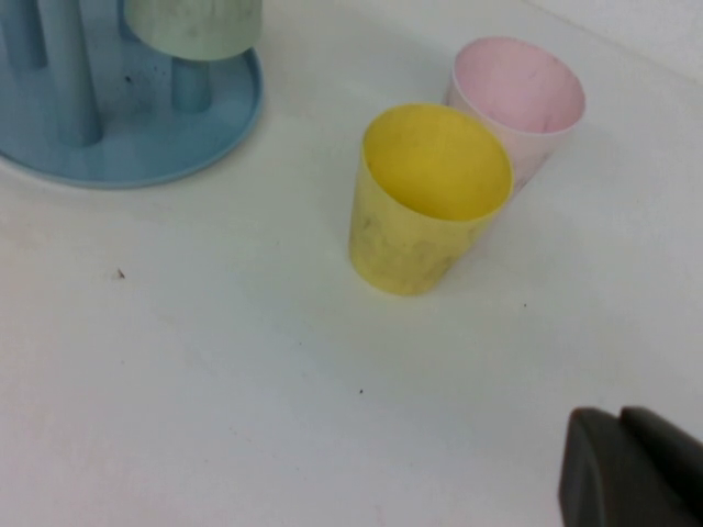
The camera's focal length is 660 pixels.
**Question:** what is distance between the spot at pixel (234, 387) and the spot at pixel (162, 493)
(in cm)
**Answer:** 5.8 cm.

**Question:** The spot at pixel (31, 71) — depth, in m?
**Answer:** 0.399 m.

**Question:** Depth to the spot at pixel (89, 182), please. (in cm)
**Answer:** 36.4 cm.

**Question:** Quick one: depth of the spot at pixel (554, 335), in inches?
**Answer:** 15.0 in.

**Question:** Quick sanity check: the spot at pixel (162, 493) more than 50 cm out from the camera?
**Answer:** No.

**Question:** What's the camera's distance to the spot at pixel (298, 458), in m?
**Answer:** 0.312 m.

